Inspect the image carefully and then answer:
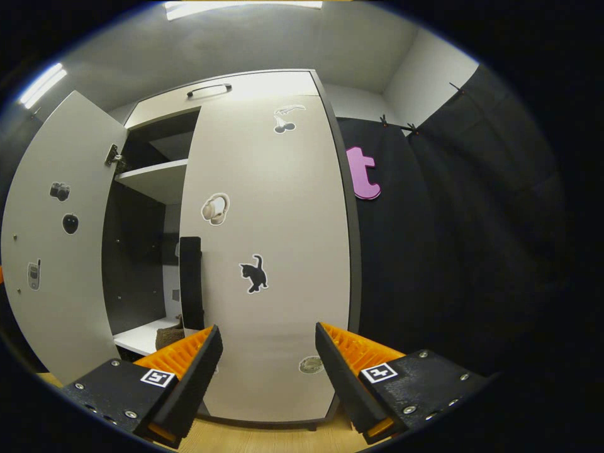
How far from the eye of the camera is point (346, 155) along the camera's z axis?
0.306 m

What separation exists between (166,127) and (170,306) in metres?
0.637

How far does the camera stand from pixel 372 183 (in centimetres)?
79.4

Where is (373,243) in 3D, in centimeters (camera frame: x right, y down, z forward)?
(28.0, 7.3, 74.5)

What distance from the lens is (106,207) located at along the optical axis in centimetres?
28.4

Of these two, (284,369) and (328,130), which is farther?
(328,130)

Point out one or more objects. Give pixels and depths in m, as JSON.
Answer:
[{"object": "shoe cabinet", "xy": [238, 94], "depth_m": 0.337}, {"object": "dark handle", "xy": [190, 283], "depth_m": 0.224}]

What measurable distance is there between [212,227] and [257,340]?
0.199 metres

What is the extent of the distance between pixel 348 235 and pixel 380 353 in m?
0.203

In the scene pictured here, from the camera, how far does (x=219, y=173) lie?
288 millimetres

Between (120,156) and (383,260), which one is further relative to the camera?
(383,260)

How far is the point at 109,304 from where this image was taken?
10.27 inches

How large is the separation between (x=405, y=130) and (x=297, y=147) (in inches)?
37.01

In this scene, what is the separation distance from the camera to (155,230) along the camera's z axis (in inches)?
20.04

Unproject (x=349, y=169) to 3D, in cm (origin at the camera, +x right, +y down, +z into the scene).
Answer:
(7.8, -10.0, 30.0)

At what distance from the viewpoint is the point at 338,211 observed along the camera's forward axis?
0.285 metres

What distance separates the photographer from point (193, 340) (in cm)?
10.2

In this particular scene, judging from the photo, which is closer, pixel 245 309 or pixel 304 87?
pixel 245 309
